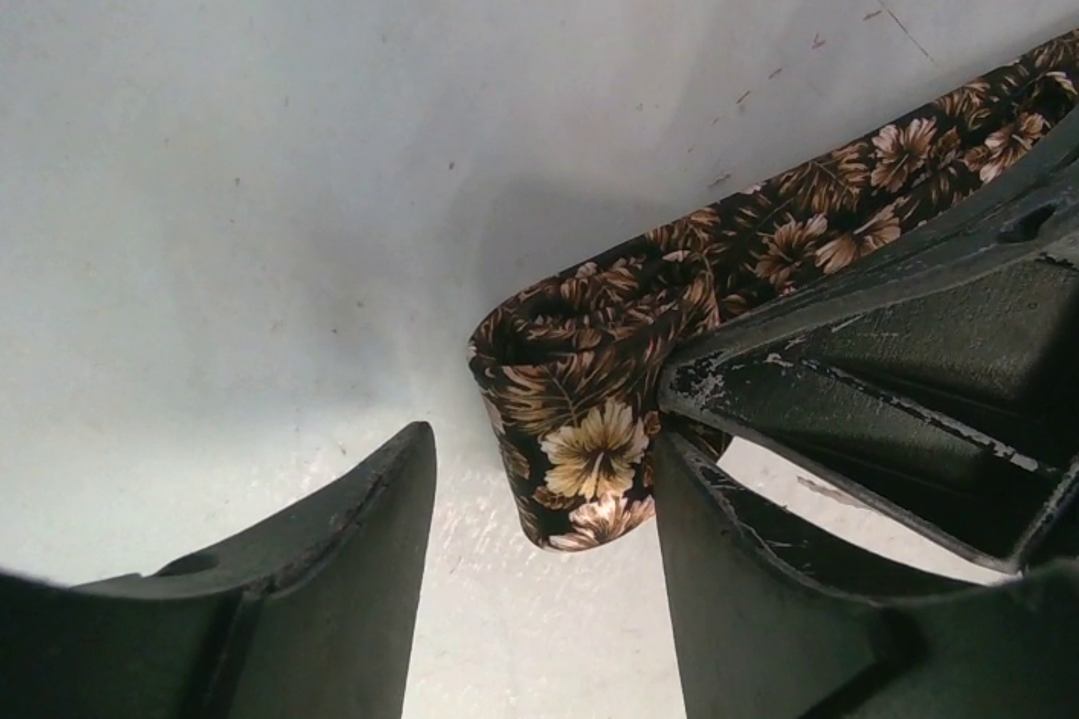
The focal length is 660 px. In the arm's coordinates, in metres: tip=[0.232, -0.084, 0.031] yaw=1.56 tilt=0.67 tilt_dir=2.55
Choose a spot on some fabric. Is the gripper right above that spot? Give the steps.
Fabric: pixel (574, 344)
Spot straight below the gripper: (538, 445)
Error right in the picture: about 0.007 m
Error up in the picture: about 0.024 m
Picture right, in the arm's axes = (cos(yaw), sin(yaw)) = (cos(1.56), sin(1.56)) = (0.011, 1.000)
Picture up, in the arm's axes = (-sin(yaw), cos(yaw)) = (-1.000, 0.011)
Move = error right * picture right + error up * picture up = 0.007 * (0.011, 1.000) + 0.024 * (-1.000, 0.011) = (-0.024, 0.007) m
New position = tip + move = (0.232, -0.084) + (-0.024, 0.007) = (0.208, -0.077) m
Distance to move = sqrt((-0.024)^2 + 0.007^2) = 0.025 m
Lined up (within 0.02 m)? 0.025 >= 0.02, so no
